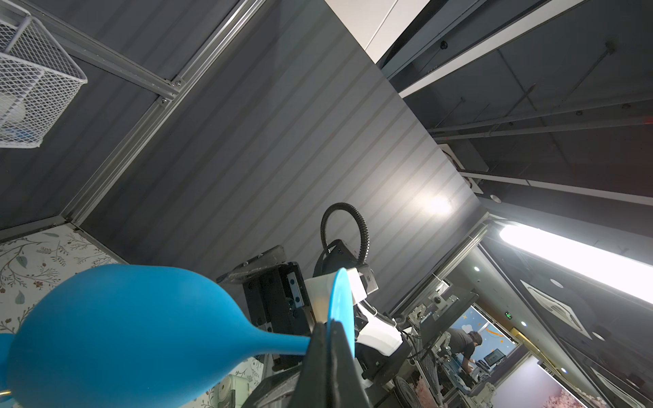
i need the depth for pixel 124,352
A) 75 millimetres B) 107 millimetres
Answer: B
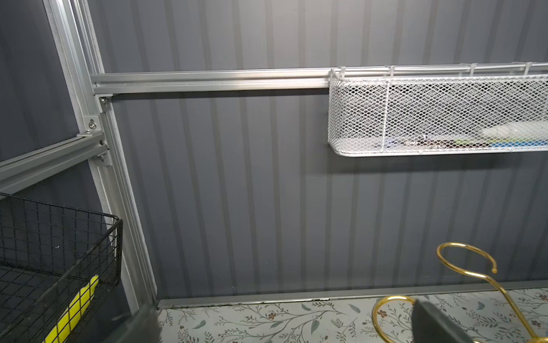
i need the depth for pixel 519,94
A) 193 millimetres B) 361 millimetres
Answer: B
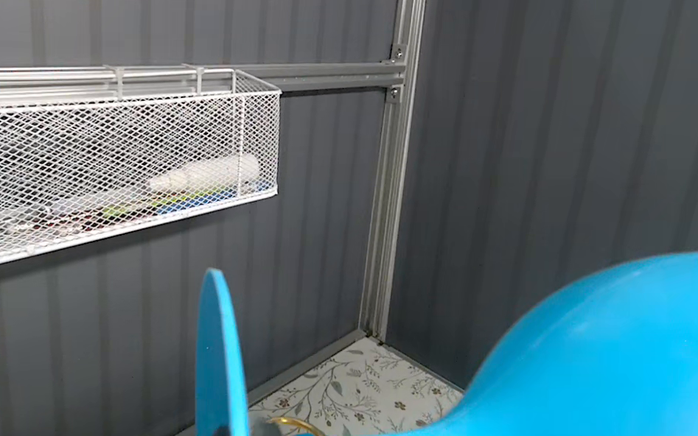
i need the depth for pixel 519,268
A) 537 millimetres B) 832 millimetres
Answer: B
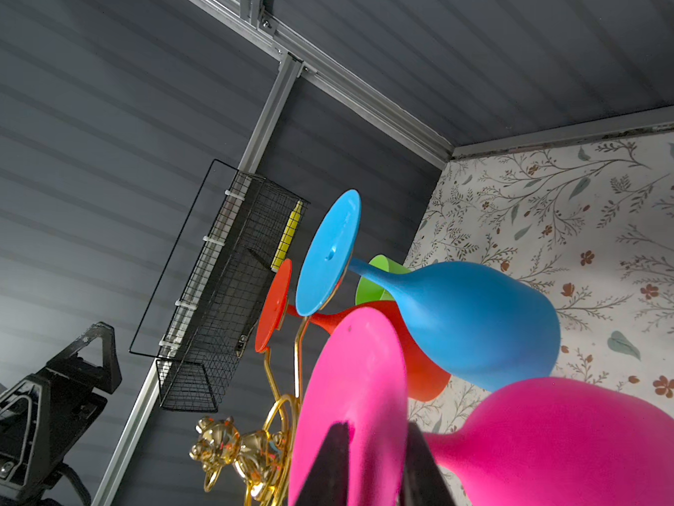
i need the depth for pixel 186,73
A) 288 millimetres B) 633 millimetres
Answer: B
